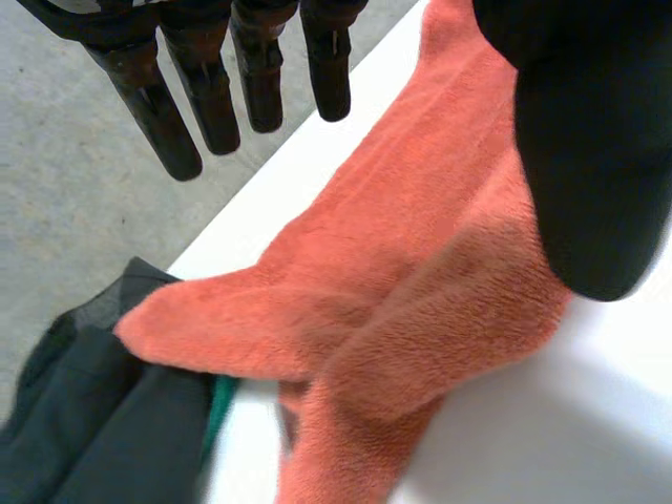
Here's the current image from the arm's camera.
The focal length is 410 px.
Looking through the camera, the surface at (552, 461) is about 6in away.
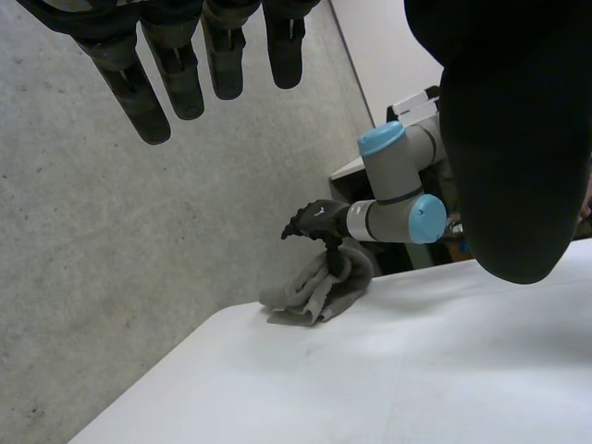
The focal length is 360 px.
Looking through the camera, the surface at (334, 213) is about 24in away.
